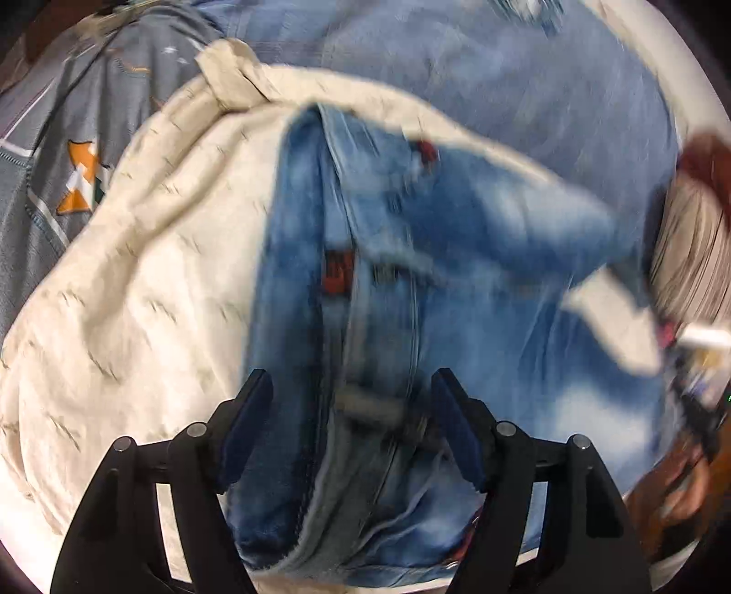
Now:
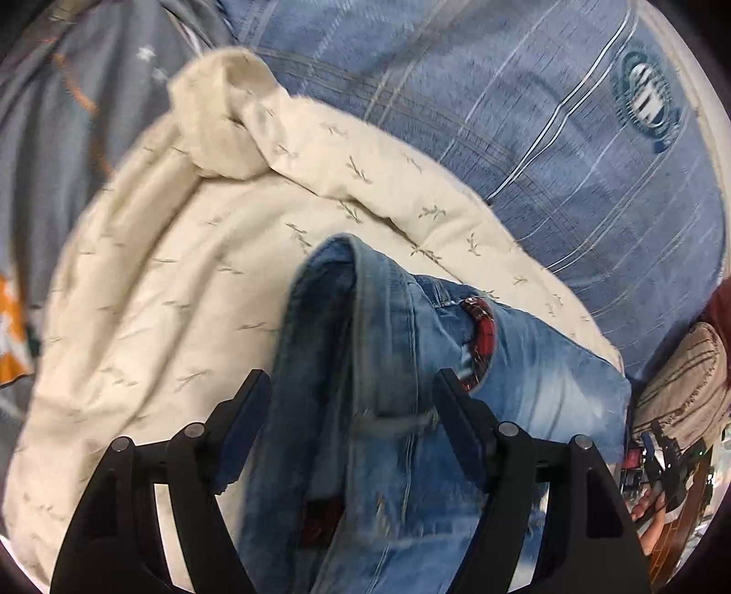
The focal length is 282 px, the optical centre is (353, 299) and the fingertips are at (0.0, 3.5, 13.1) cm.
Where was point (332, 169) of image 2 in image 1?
[306, 91]
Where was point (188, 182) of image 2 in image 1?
[214, 110]
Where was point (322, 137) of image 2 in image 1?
[295, 78]
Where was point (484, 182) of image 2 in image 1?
[416, 86]
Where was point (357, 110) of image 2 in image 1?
[315, 63]
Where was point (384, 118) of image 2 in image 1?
[334, 64]
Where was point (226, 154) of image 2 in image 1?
[238, 92]
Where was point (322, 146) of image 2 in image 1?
[297, 82]
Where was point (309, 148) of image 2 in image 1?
[289, 85]
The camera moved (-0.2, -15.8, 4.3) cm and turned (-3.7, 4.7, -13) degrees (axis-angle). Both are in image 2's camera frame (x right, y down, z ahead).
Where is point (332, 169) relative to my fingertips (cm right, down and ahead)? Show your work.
In image 1: (306, 91)
Lens distortion: too large to triangulate
Depth by eye ~ 18.2 cm
Right of the camera ~ -1.5 cm
Down from the camera ~ -9.1 cm
Offset = (right, down, depth) - fingertips = (-1.5, -9.1, 18.2) - (0.0, 3.5, 13.1) = (-1.5, -12.6, 5.1) cm
Is that point where the fingertips would close? no
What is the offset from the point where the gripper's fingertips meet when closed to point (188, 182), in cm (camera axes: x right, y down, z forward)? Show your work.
In image 1: (214, 110)
Lens distortion: too large to triangulate
Depth by eye ~ 14.1 cm
Right of the camera ~ -10.1 cm
Down from the camera ~ -7.2 cm
Offset = (right, down, depth) - fingertips = (-10.1, -7.2, 14.1) - (0.0, 3.5, 13.1) = (-10.1, -10.7, 1.0) cm
Is that point where the fingertips would close? no
